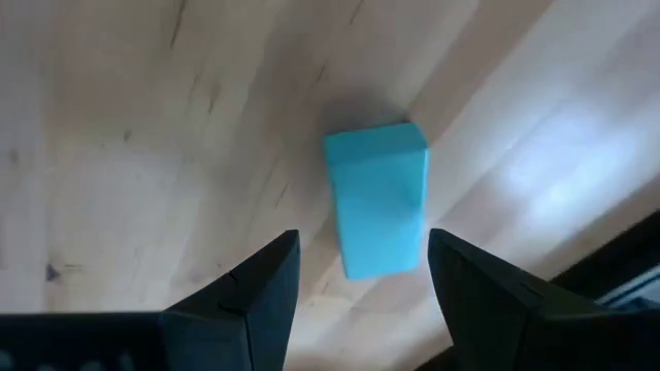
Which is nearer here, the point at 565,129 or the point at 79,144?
the point at 79,144

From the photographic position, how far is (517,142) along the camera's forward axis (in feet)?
0.396

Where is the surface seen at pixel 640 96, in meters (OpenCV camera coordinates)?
(0.105, -0.031, 0.115)

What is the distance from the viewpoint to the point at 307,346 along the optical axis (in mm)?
210

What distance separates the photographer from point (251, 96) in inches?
3.74

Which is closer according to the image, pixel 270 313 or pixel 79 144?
pixel 270 313

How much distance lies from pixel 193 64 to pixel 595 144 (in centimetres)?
14.3

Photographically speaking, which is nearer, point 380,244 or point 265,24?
point 265,24

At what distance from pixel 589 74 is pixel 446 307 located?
8.7cm

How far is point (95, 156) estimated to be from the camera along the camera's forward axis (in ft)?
0.330

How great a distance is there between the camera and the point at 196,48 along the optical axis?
8.5 centimetres

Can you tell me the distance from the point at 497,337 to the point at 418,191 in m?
0.048

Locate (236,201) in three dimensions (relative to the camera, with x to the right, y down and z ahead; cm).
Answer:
(-3.6, 0.5, 12.1)

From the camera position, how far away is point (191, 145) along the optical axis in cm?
10.3

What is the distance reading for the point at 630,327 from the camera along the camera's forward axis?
41 millimetres

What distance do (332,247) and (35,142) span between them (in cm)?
10.7

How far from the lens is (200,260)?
5.50 inches
